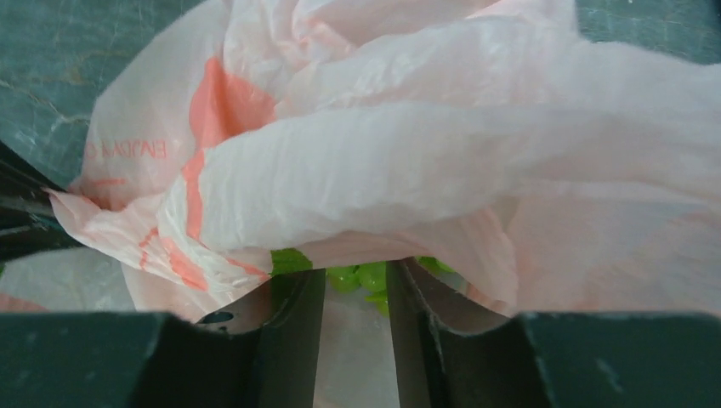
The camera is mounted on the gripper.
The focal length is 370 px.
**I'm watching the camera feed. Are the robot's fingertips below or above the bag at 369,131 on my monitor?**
The robot's fingertips appear below the bag at 369,131 in the image.

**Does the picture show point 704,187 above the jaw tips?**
Yes.

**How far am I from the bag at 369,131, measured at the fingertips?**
Distance is 6.2 cm.

